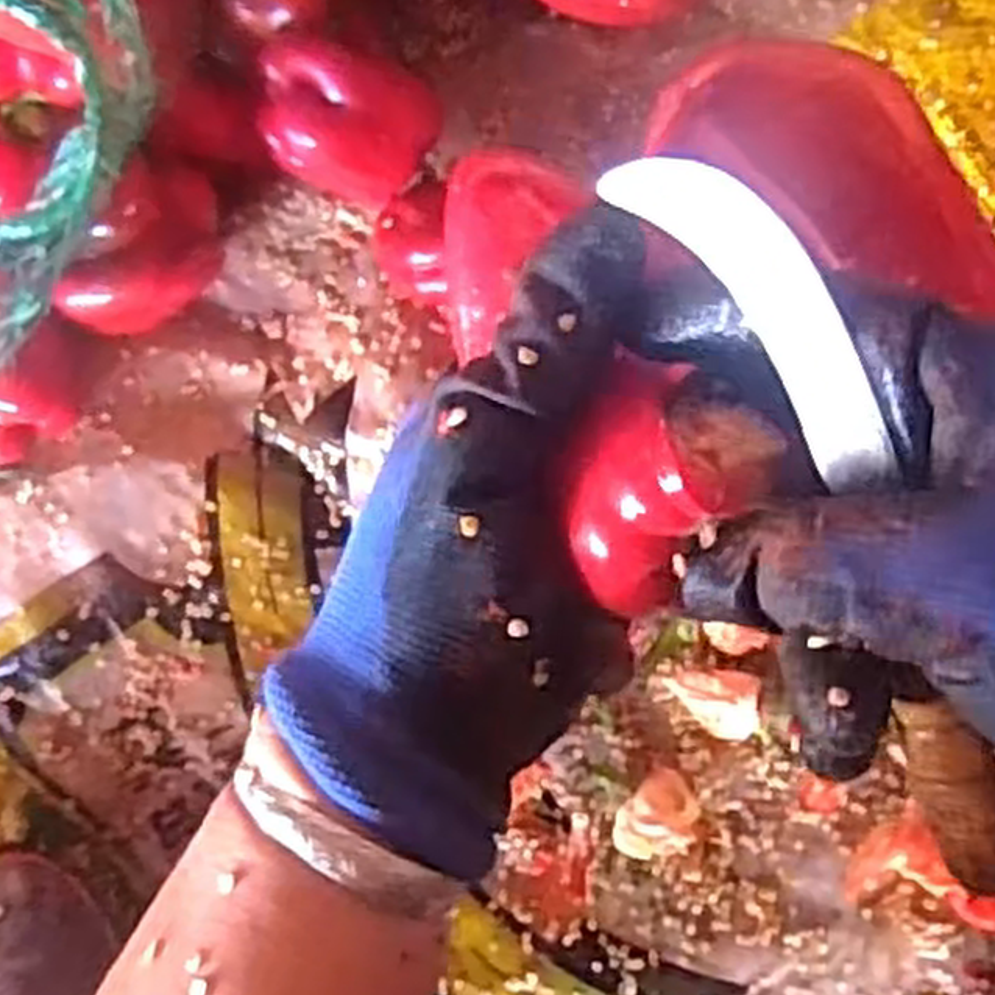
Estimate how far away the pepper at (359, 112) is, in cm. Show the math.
Endpoints: (258, 123), (439, 123)
True span ≈ 8.7 cm
Span in pixels = 439 - 258 = 181 px
Focal length ≈ 1250 px
Depth = focal length * true span / span in pixels = 1250 * 8.7 / 181 = 60.1 cm
